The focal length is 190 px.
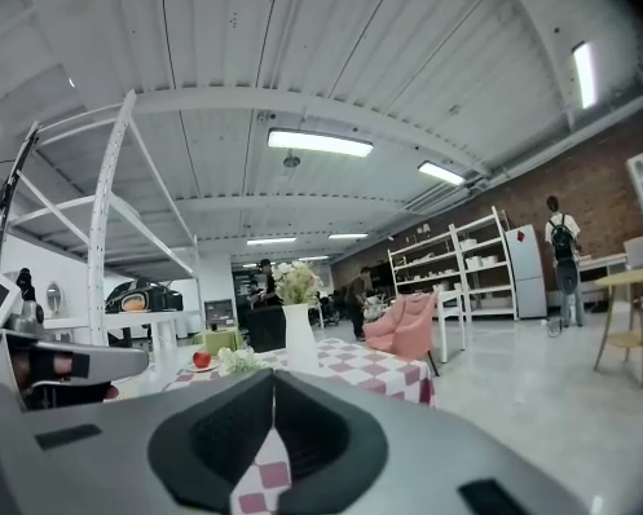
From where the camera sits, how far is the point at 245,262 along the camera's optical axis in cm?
551.8

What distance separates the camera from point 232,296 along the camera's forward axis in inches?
206.30

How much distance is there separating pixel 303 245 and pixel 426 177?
369.4cm

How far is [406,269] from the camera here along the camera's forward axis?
565.8 centimetres

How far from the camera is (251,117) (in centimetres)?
175.6

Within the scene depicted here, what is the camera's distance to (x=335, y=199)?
4.044 meters

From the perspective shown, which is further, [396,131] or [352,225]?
[352,225]

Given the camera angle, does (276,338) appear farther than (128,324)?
Yes

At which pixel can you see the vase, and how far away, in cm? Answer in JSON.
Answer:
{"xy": [299, 331], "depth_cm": 51.4}

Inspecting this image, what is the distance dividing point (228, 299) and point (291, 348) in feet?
17.956

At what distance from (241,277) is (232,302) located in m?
0.800

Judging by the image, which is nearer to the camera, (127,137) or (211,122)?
(127,137)

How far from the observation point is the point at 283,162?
208.7 cm

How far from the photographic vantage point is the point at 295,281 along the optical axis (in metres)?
0.527

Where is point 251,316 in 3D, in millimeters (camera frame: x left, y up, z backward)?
(632, -543, -1657)

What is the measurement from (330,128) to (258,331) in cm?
244.2

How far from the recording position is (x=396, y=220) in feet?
19.139

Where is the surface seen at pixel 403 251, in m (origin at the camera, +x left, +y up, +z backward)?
(-2.300, 0.183, -5.532)
